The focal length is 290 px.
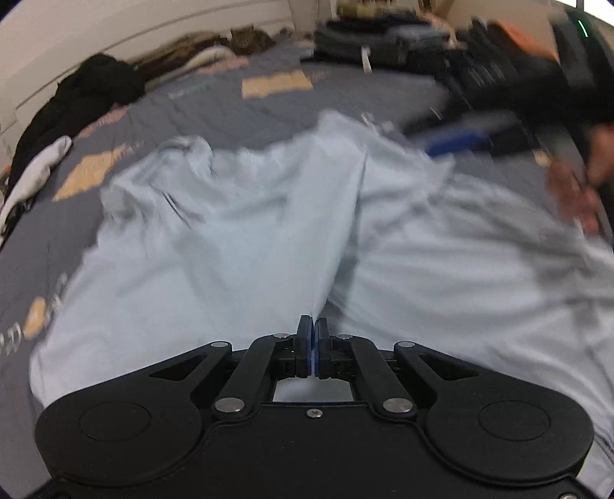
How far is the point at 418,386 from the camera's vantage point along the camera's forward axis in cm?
7.6

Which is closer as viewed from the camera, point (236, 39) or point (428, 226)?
point (428, 226)

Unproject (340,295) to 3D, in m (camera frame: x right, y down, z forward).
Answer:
(0.020, 0.034, 0.233)

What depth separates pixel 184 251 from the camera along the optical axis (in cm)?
27.2

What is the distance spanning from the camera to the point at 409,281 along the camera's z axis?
23.5 centimetres

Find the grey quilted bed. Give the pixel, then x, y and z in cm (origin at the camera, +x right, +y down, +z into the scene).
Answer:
[230,108], at (-19.7, -33.9, 59.1)

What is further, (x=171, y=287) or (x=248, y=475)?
(x=171, y=287)

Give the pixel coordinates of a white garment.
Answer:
(38, 169)

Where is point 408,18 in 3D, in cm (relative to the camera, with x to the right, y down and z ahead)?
(27.5, -69.1, 59.9)

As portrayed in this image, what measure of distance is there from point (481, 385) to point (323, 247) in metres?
0.209

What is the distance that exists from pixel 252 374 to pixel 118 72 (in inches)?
51.44

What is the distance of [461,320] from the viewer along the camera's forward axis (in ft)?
0.670

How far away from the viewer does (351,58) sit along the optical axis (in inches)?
28.61

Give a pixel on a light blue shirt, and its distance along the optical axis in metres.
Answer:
(230, 250), 0.272 metres

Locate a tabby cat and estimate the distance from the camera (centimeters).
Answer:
(246,38), 107.7 centimeters

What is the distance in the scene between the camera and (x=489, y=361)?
177mm

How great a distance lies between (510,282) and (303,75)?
2.552ft

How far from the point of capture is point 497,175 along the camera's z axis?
343 millimetres

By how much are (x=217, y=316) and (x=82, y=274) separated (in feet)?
0.615

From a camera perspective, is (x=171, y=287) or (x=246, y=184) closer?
(x=171, y=287)

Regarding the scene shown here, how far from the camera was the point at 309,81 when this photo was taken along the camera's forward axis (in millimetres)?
677
